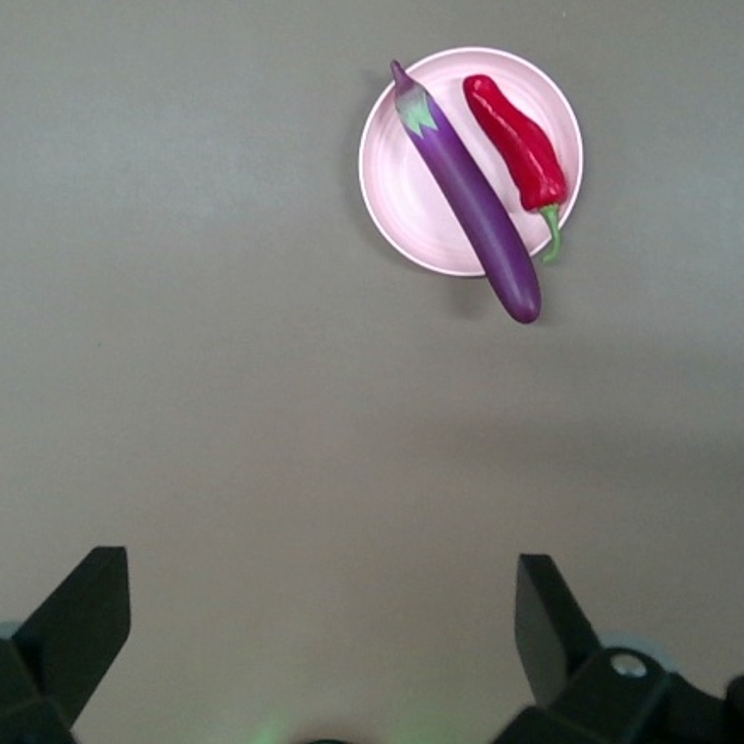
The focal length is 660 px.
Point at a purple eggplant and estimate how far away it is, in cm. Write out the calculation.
Pixel: (474, 203)
Opposite edges: (395, 62), (537, 318)
Apparent size = √((537 − 395)² + (318 − 62)²) = 293 px
Actual size ≈ 25.1 cm
Depth = focal length × actual size / apparent size = 660 × 25.1 / 293 = 56.5 cm
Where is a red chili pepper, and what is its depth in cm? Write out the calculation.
Pixel: (520, 140)
Opposite edges: (486, 75), (559, 227)
Apparent size = √((559 − 486)² + (227 − 75)²) = 169 px
Actual size ≈ 14.7 cm
Depth = focal length × actual size / apparent size = 660 × 14.7 / 169 = 57.4 cm
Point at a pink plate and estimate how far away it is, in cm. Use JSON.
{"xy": [411, 211], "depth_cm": 61.5}
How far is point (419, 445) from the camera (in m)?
0.650
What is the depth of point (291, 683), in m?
0.691
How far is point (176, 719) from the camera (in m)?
0.702
